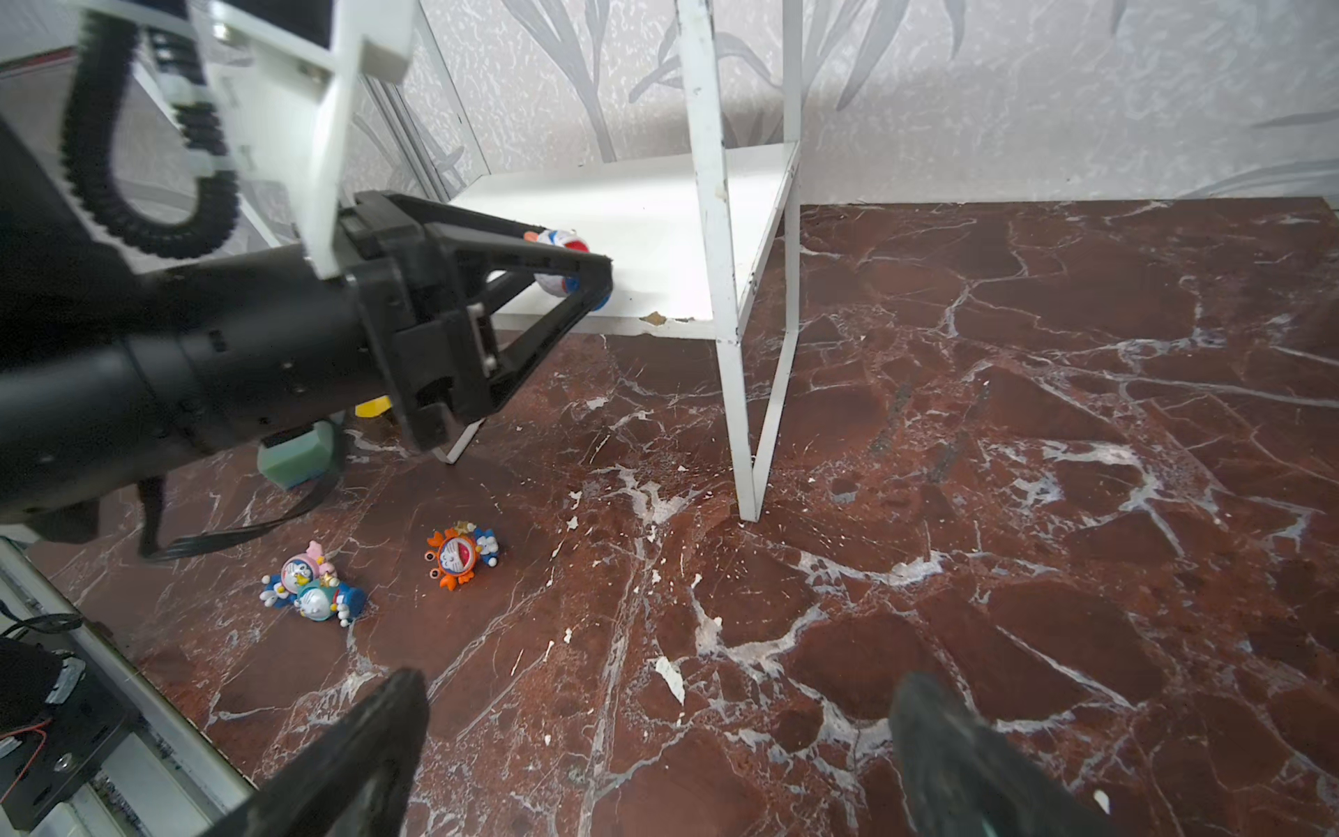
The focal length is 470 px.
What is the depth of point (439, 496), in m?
0.419
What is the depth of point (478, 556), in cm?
35.5
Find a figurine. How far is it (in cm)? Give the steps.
Position in the image: (462, 545)
Opposite edges: (448, 529), (473, 575)
Size in the image = √((473 - 448)² + (575 - 529)²) = 52 px
Physical size ≈ 3.7 cm
Depth = focal length · physical size / size in the image = 470 · 3.7 / 52 = 33.4 cm
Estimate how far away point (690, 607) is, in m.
0.306
